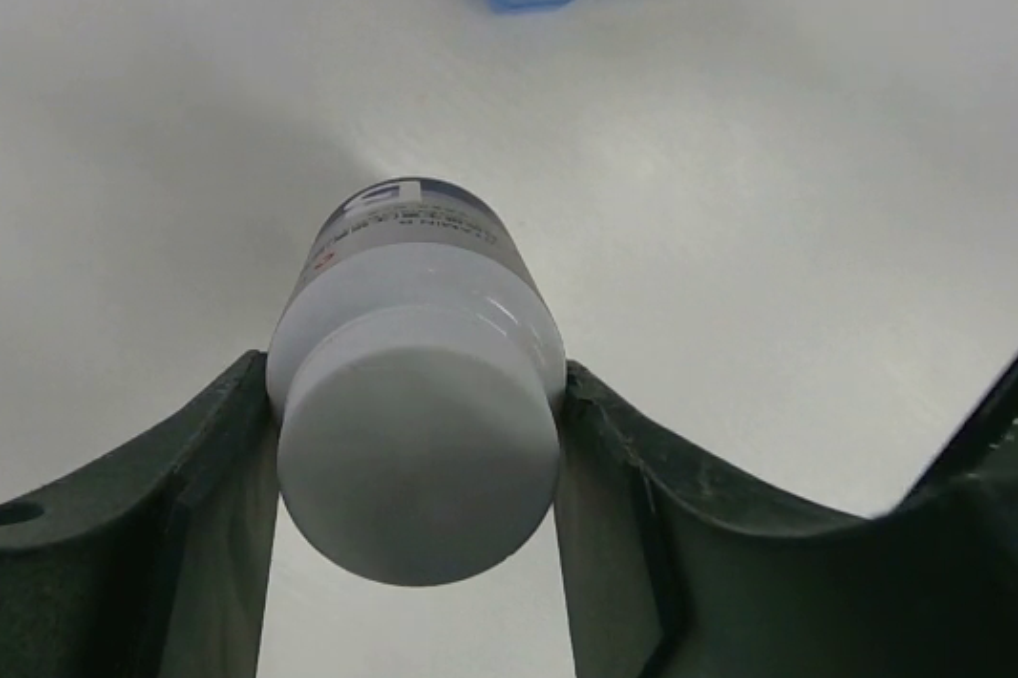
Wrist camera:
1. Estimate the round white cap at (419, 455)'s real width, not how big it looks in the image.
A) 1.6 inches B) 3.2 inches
A) 1.6 inches
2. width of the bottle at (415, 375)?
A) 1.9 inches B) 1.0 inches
A) 1.9 inches
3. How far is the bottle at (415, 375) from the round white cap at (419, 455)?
0.5 inches
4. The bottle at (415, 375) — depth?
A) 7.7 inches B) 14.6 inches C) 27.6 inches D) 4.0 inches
D) 4.0 inches
